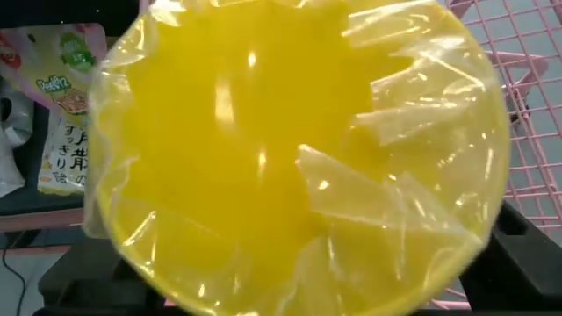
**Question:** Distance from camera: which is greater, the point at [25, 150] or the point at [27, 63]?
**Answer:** The point at [25, 150].

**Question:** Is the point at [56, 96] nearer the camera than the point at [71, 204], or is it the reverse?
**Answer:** The point at [56, 96].

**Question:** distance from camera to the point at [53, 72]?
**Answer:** Roughly 28.3 centimeters.

